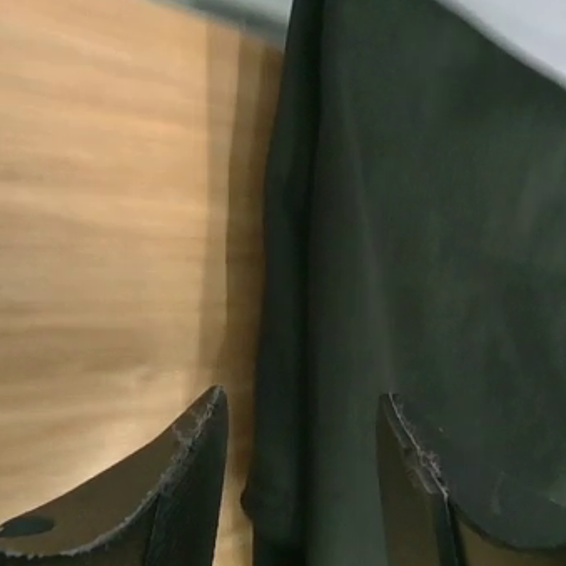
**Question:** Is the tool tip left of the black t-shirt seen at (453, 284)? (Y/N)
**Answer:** Y.

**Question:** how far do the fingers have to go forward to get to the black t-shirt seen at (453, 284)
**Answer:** About 0.083 m.

